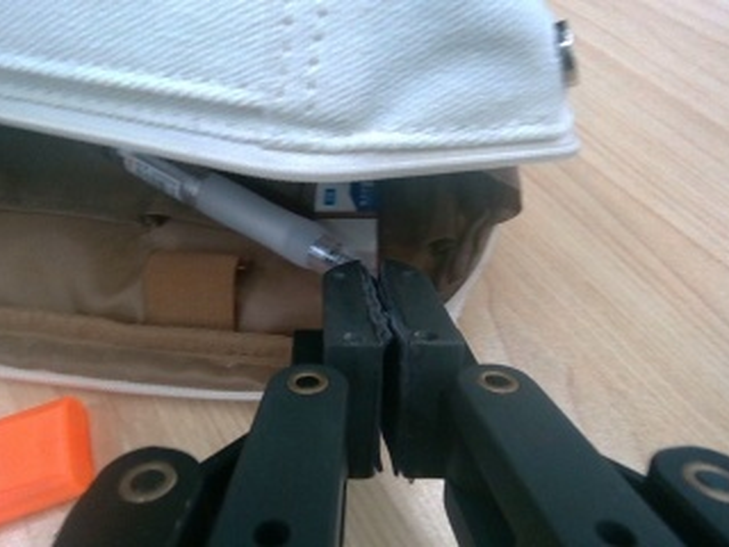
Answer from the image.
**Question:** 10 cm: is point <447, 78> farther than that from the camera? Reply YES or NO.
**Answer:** NO.

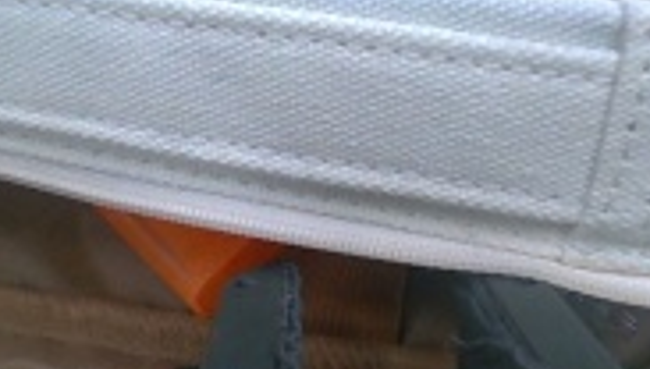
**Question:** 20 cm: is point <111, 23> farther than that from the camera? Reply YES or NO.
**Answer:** NO.

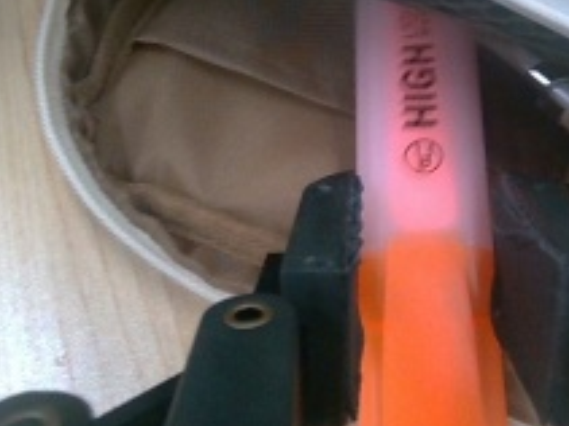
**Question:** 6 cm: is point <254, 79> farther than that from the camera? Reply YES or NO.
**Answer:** YES.

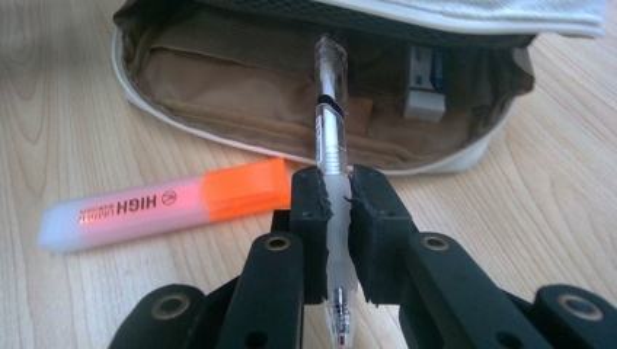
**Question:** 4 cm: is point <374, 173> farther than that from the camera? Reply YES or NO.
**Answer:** YES.

